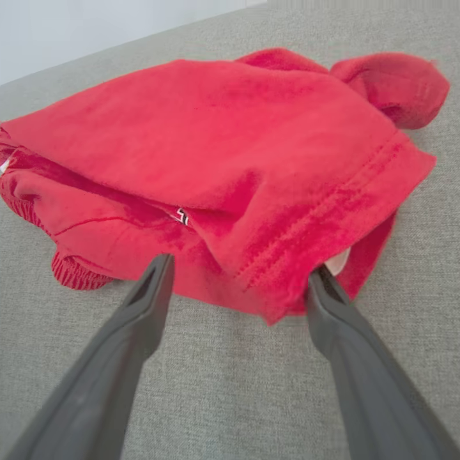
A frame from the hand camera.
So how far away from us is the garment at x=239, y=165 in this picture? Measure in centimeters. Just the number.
13.3
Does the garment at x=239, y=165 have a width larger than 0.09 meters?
Yep
